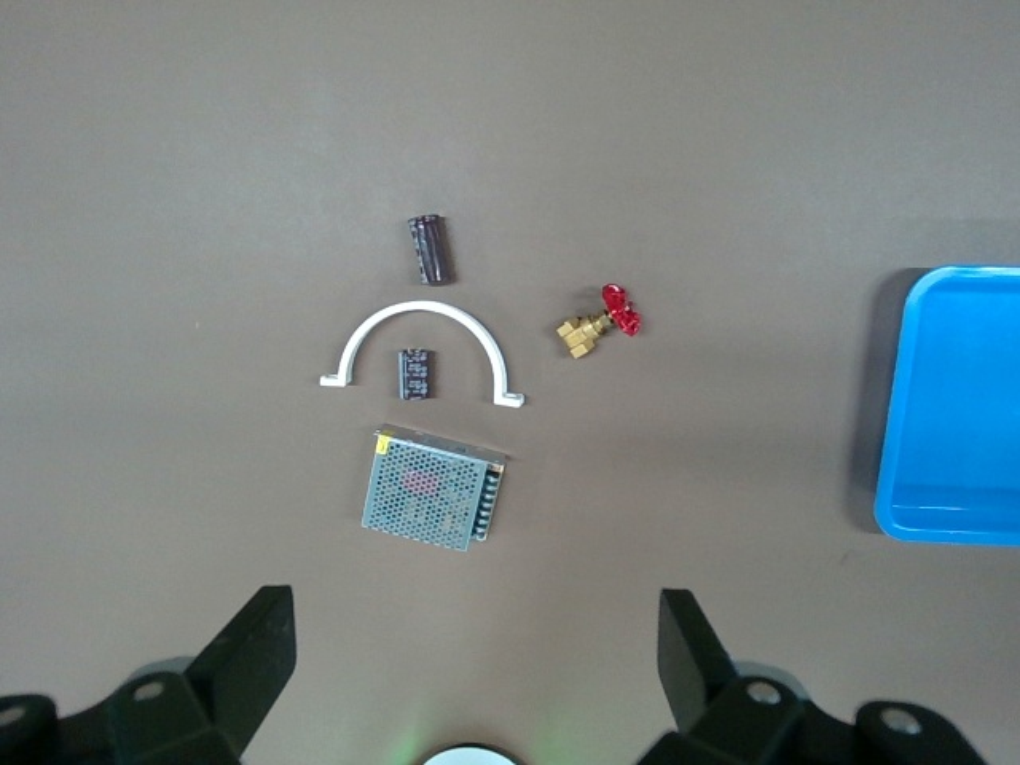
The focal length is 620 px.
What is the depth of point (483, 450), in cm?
63.2
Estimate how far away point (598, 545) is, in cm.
64.6
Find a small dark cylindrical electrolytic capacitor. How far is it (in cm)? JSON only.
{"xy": [426, 227], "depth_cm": 56.8}
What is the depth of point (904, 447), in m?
0.604
